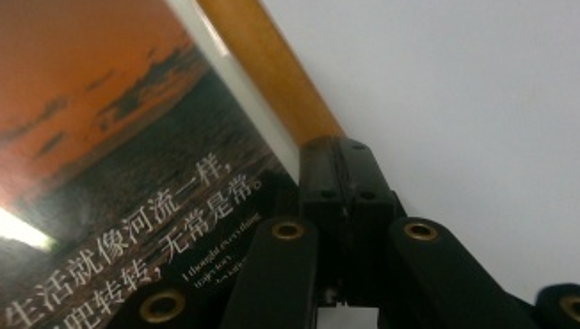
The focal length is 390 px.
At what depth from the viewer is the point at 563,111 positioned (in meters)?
0.16

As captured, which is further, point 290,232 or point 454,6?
point 454,6

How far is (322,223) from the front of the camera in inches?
3.06

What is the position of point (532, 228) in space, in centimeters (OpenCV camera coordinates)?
(8.4, 2.2, 13.4)

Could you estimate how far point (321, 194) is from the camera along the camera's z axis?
0.08 metres

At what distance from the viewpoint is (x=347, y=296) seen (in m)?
0.08

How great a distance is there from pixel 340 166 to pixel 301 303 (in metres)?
0.04

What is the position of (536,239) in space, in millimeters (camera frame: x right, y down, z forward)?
(84, 26, 132)

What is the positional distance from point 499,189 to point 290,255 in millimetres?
107

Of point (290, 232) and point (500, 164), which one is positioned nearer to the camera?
point (290, 232)

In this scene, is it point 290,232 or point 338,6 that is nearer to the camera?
point 290,232

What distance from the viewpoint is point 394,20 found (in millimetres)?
180

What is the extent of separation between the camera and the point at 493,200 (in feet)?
0.45

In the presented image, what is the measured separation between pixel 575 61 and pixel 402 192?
110 mm

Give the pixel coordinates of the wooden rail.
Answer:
(246, 38)

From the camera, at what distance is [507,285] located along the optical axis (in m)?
0.12

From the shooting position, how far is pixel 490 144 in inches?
5.87

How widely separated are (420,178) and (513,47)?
0.286 feet
